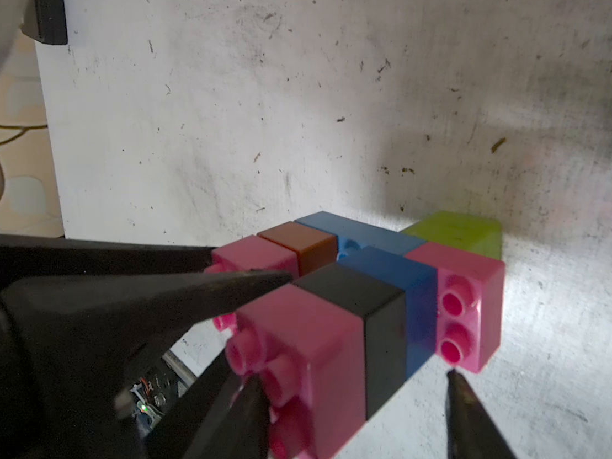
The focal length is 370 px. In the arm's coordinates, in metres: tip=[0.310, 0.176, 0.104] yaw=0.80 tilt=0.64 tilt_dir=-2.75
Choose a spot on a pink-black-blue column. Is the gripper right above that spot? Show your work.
Pink-black-blue column: at (354, 333)
Where the gripper would land: (371, 388)
Error right in the picture ≈ -0.005 m
Error up in the picture ≈ 0.014 m
Picture right, in the arm's axes = (cos(yaw), sin(yaw)) = (cos(0.80), sin(0.80)) = (0.697, 0.717)
Picture up, in the arm's axes = (-sin(yaw), cos(yaw)) = (-0.717, 0.697)
Move = error right * picture right + error up * picture up = -0.005 * (0.697, 0.717) + 0.014 * (-0.717, 0.697) = (-0.014, 0.006) m
Target = tip + move = (0.310, 0.176) + (-0.014, 0.006) = (0.296, 0.182) m
Length of the move = sqrt((-0.014)^2 + 0.006^2) = 0.015 m
Lined up (within 0.02 m)? 0.015 < 0.02, so yes
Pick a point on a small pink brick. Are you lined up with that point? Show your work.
Small pink brick: at (472, 304)
Where the gripper would land: (371, 388)
Error right in the picture ≈ 0.012 m
Error up in the picture ≈ 0.008 m
Picture right, in the arm's axes = (cos(yaw), sin(yaw)) = (cos(0.80), sin(0.80)) = (0.697, 0.717)
Picture up, in the arm's axes = (-sin(yaw), cos(yaw)) = (-0.717, 0.697)
Move = error right * picture right + error up * picture up = 0.012 * (0.697, 0.717) + 0.008 * (-0.717, 0.697) = (0.003, 0.014) m
Target = tip + move = (0.310, 0.176) + (0.003, 0.014) = (0.313, 0.190) m
Length of the move = sqrt(0.003^2 + 0.014^2) = 0.014 m
Lined up (within 0.02 m)? 0.014 < 0.02, so yes
